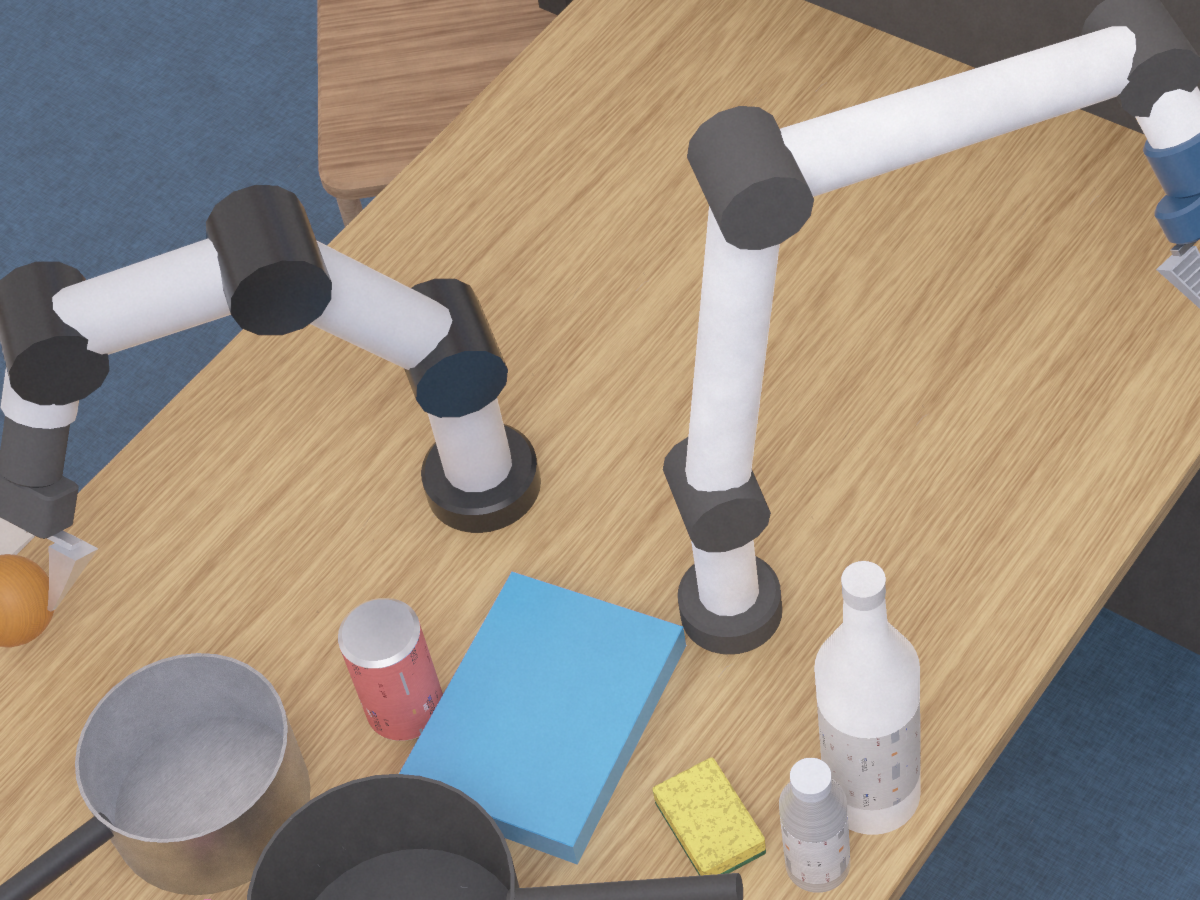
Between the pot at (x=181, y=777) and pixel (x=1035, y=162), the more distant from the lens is pixel (x=1035, y=162).
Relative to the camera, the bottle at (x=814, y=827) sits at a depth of 1.7 meters.
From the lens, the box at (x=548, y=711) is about 1.8 meters away.
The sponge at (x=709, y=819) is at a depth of 1.8 meters.
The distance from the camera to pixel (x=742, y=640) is 1.9 meters.
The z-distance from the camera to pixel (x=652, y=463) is 2.0 meters.
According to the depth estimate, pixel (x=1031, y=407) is 2.0 meters from the camera.
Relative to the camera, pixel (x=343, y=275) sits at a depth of 1.7 meters.
